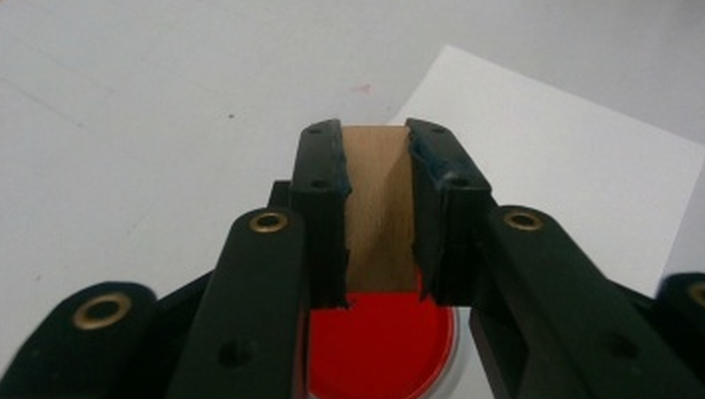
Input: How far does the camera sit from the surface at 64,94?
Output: 27.8 cm
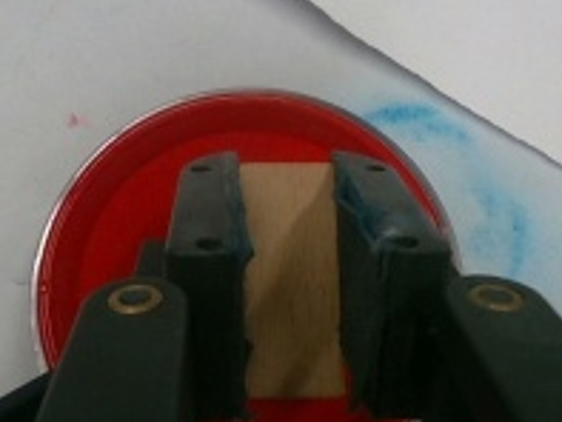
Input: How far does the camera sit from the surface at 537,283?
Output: 12.5 cm
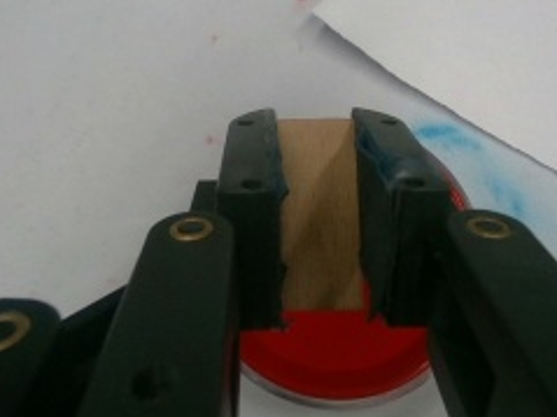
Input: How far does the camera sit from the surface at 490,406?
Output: 6.4 cm
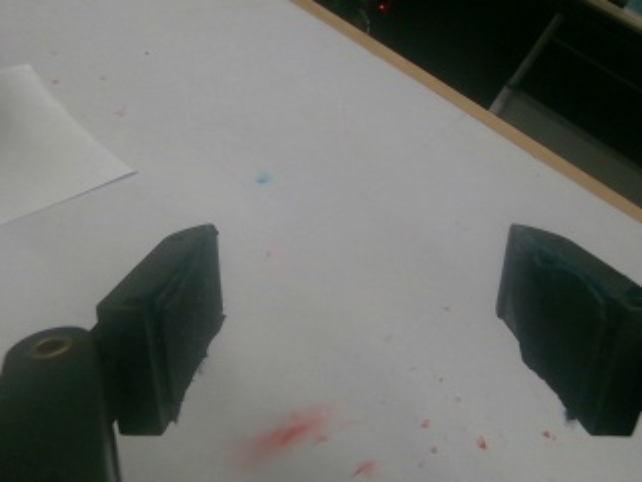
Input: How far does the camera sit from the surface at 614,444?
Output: 21.5 cm
